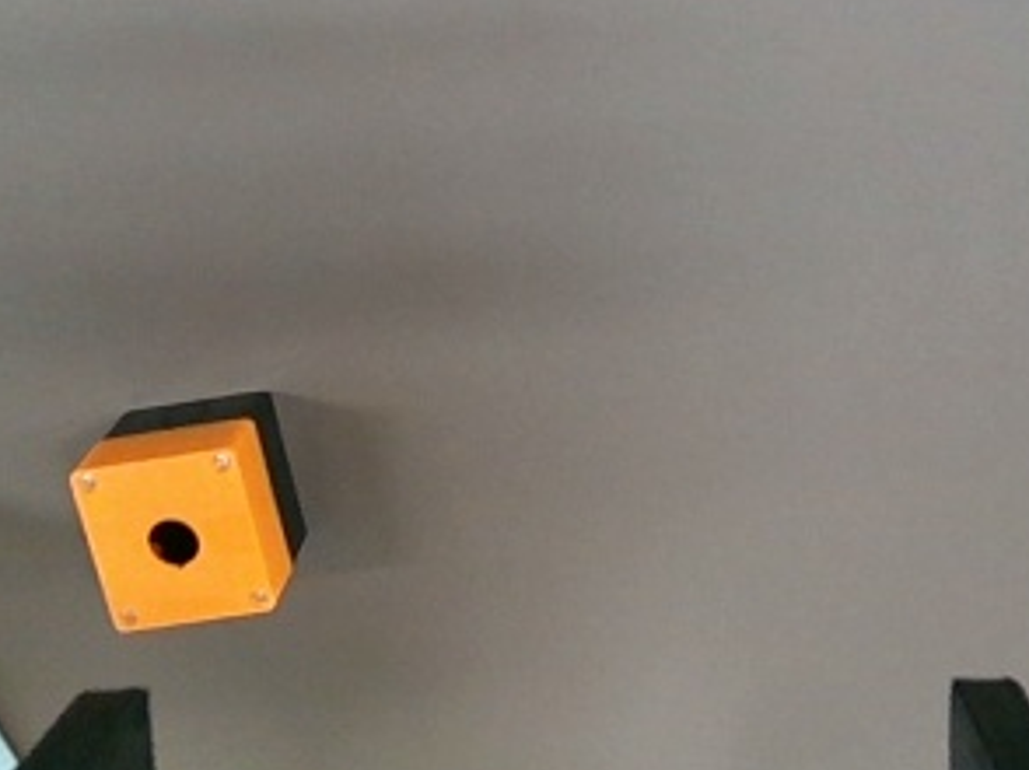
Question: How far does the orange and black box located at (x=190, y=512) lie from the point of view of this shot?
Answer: roughly 56.8 cm

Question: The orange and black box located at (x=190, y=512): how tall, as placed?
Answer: roughly 6.4 cm

